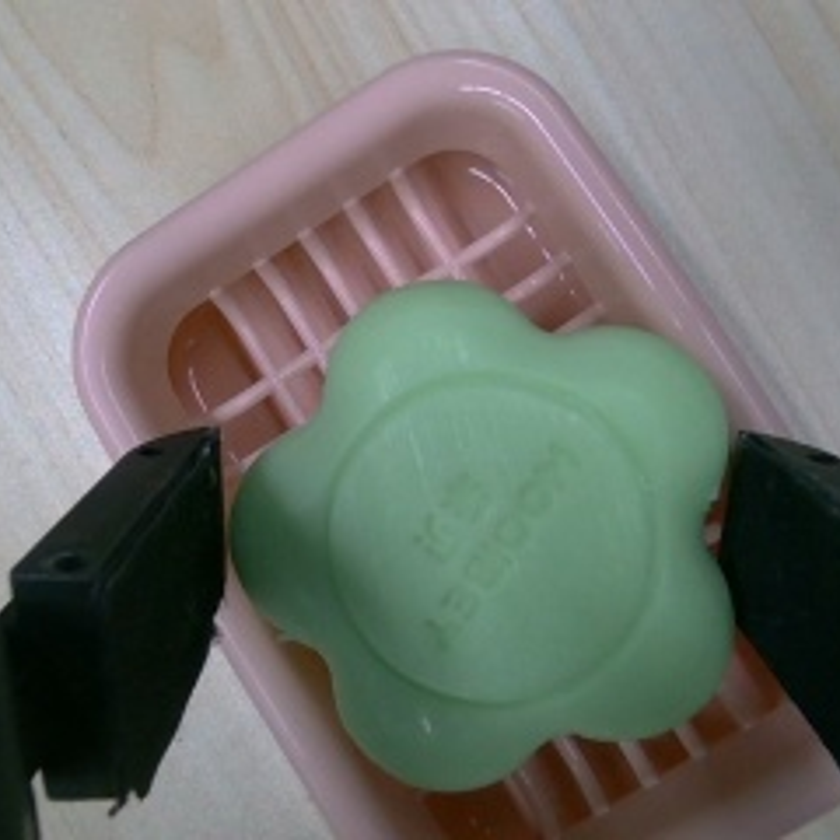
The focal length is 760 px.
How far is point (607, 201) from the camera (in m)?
0.108
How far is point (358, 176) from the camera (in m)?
0.115
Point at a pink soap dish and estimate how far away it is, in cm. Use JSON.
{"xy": [442, 183], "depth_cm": 11.9}
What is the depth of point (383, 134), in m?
0.113
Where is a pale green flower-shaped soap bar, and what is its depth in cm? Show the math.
Location: (467, 519)
Opposite edges: (475, 287), (485, 781)
Size in pixels = √((485 − 475)² + (781 − 287)²) = 494 px
True size ≈ 6.0 cm
Distance from the camera = focal length × true size / size in pixels = 760 × 6.0 / 494 = 9.2 cm
